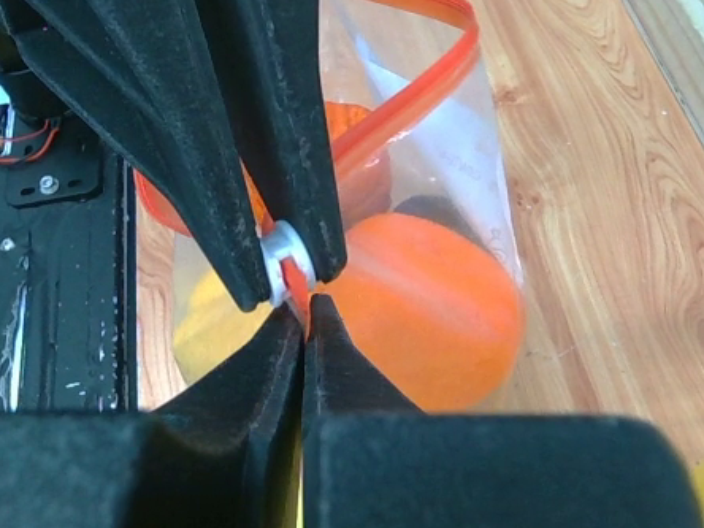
Please tell me the depth of point (145,233) as seen from the camera.
(a) 28.7 cm
(b) 43.2 cm
(b)
Give me the range from the camera to point (682,103).
(a) 45.6 cm
(b) 196.5 cm
(c) 22.0 cm
(d) 94.7 cm
(a)
How far away does point (297,72) sit from the point where this was shot?
(a) 10.0 cm
(b) 4.6 cm
(a)
farther from camera: point (176,86) or point (61,384)?
(a) point (176,86)
(b) point (61,384)
(b)
Work out how far point (297,72) is from point (61,384).
(a) 35.3 cm
(b) 73.3 cm
(c) 50.9 cm
(d) 24.5 cm
(a)
Tell me how far into the scene point (414,481) sits, measured from the camera.
(a) 0.5 cm
(b) 0.9 cm
(c) 1.7 cm
(d) 3.2 cm
(d)
